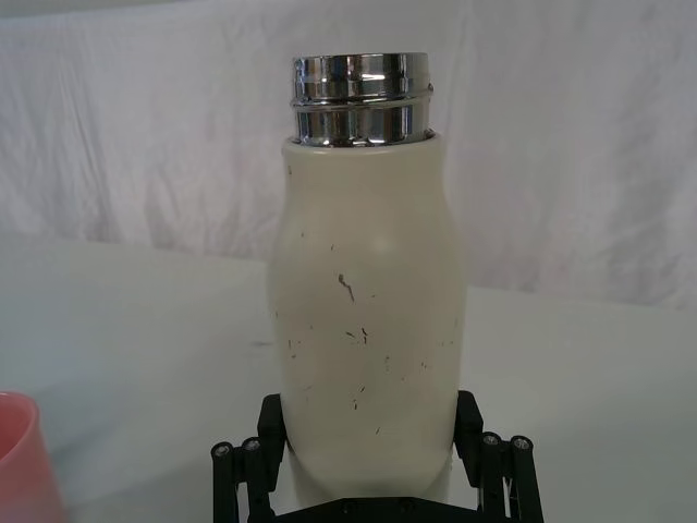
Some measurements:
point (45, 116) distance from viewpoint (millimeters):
657
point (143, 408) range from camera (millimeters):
321
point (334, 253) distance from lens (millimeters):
120
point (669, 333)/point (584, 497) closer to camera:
point (584, 497)
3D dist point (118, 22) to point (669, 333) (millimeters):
733
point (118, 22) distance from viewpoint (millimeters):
565
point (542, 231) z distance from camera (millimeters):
487
